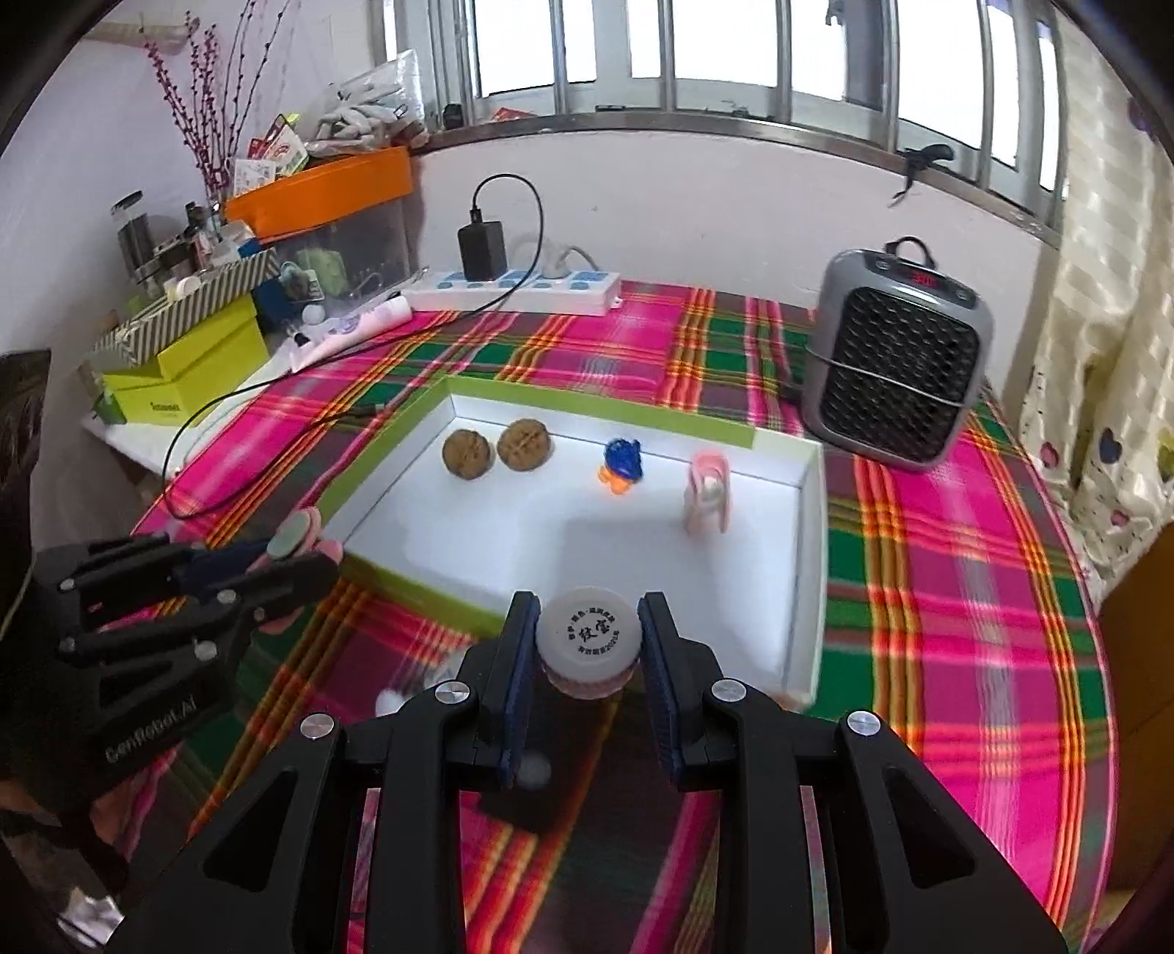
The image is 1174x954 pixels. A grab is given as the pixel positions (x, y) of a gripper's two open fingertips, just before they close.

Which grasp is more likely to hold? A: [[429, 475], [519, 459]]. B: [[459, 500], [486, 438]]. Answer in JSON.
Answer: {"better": "B", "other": "blocked"}

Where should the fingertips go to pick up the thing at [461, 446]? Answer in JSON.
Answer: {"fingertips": [[448, 498], [495, 440]]}

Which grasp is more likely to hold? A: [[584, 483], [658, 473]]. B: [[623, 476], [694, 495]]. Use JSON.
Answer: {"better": "A", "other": "finger_hits_object"}

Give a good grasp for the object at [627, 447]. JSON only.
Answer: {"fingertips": [[587, 465], [656, 482]]}

